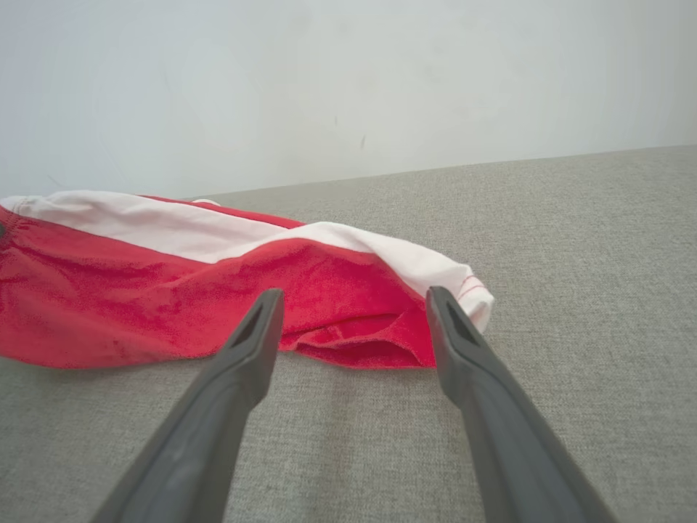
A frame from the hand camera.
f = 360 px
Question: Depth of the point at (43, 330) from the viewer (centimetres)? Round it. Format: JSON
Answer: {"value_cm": 22}

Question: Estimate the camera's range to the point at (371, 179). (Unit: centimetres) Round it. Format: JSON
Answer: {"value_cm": 38}

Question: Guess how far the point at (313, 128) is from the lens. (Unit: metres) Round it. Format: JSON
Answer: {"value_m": 0.55}

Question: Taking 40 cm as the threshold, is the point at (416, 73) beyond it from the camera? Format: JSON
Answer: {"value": true}

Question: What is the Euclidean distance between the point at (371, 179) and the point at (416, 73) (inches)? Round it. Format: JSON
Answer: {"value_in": 8}

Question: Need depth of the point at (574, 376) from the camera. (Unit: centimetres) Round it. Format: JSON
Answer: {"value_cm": 14}

